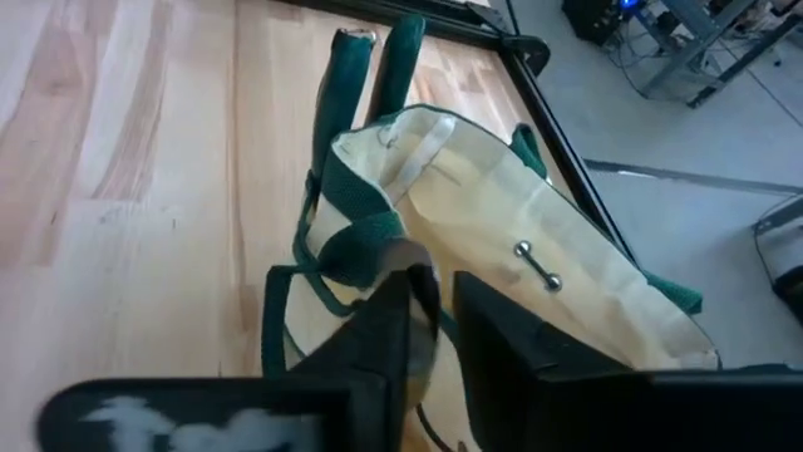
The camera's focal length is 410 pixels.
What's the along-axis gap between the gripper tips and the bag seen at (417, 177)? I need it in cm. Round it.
About 13 centimeters

